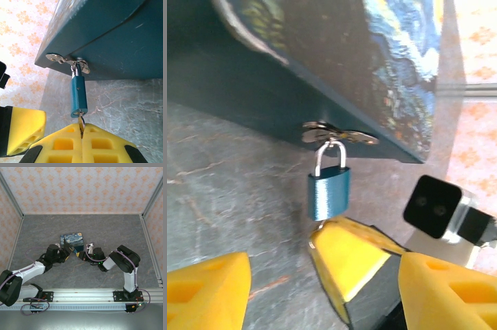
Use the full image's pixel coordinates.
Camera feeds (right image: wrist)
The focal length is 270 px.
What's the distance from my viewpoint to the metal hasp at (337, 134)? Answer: 12.9 centimeters
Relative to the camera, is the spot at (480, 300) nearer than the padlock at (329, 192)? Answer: Yes
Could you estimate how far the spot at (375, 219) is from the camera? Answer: 34.8 centimeters
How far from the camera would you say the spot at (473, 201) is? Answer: 19.5 centimeters
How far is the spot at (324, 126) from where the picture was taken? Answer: 12.1 centimeters
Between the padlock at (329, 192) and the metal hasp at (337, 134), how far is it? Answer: 3.0 centimeters
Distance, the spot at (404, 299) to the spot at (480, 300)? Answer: 2.6 centimeters
